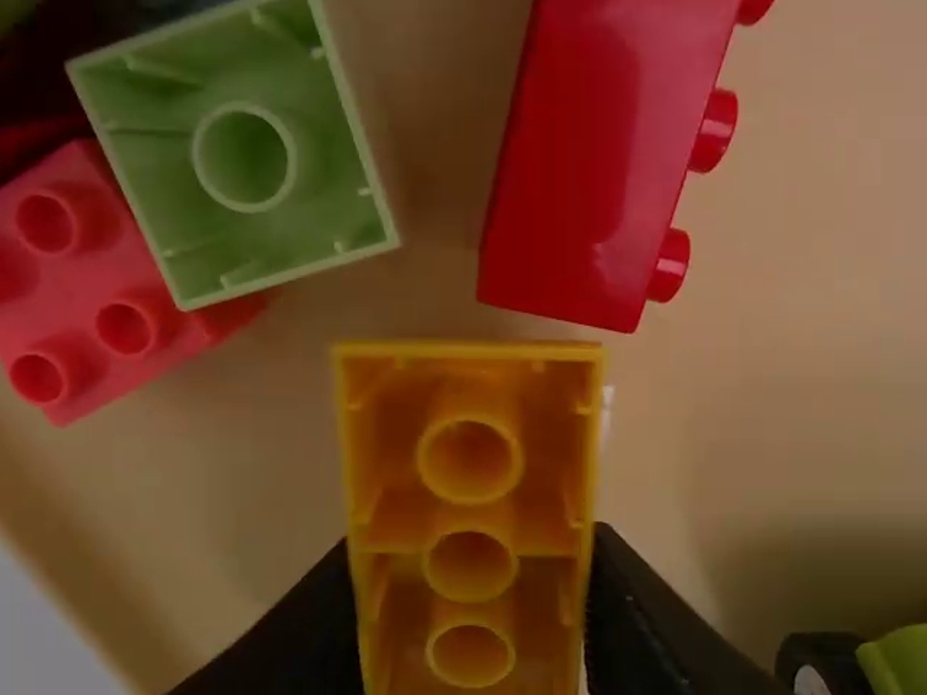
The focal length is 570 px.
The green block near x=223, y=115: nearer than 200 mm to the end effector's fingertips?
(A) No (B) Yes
(B) Yes
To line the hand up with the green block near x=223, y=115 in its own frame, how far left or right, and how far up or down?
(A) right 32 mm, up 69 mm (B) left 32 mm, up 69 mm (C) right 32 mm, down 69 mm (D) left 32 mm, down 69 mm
(B) left 32 mm, up 69 mm
